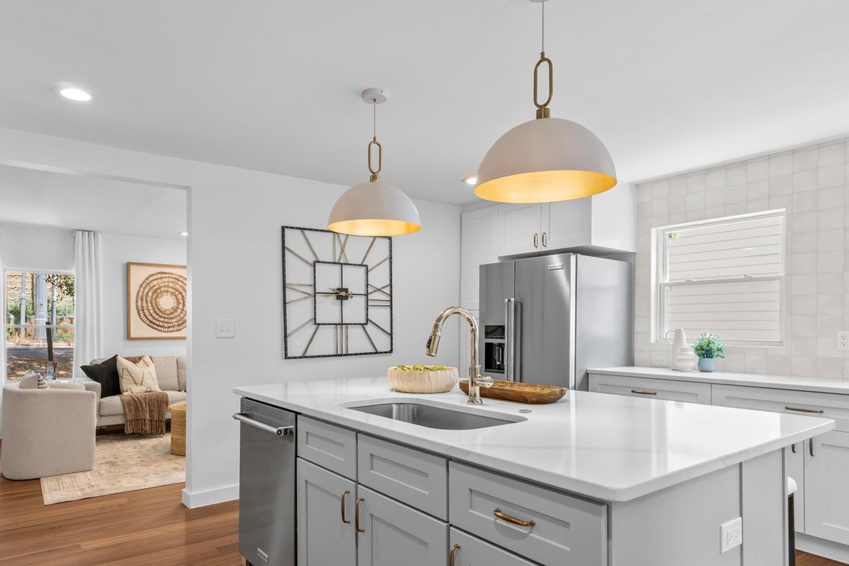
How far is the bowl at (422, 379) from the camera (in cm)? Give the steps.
Edge pixels: (387, 379), (458, 379)
Physical size ≈ 35.7 cm
Size in pixels = 458 − 387 = 71 px
Focal length ≈ 510 px
Distance = focal length × physical size ÷ size in pixels = 510 × 35.7 ÷ 71 = 256.4 cm
